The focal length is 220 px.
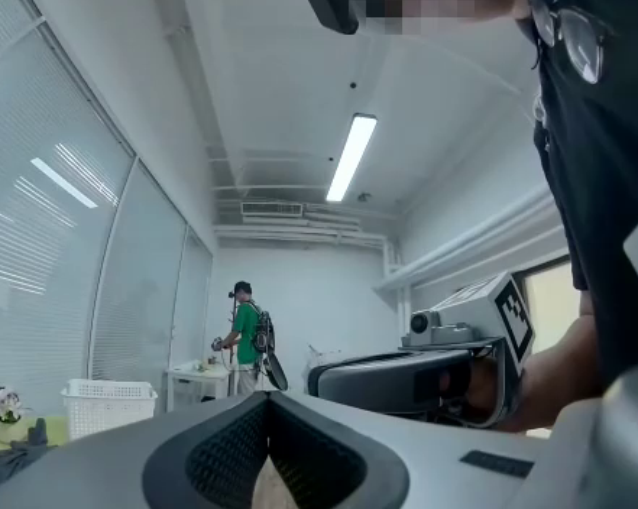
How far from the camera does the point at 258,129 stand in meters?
2.38

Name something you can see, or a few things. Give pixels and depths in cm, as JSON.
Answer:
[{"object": "white slatted basket", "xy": [109, 407], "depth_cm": 42.7}, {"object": "green shirt", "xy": [243, 331], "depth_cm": 211.0}]

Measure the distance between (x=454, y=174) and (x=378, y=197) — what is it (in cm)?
117.6

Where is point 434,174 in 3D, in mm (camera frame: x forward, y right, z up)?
(3052, 1670, 1151)

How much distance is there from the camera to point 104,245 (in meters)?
0.92

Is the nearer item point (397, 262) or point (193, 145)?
point (193, 145)

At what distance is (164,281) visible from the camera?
5.446 feet

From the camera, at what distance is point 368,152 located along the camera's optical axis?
9.006 ft

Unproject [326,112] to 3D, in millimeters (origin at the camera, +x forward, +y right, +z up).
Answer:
(2274, 135, 1567)

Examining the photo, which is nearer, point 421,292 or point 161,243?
point 161,243

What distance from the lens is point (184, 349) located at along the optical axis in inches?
78.52

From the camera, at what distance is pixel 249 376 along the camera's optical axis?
6.554ft

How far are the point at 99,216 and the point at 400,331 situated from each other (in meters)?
3.77

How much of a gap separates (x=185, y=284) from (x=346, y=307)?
2.43 meters

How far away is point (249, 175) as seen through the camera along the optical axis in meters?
3.07

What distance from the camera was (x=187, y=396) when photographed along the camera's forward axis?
1851 mm

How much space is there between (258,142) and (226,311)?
95.93 inches

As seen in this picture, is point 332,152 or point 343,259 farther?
point 343,259
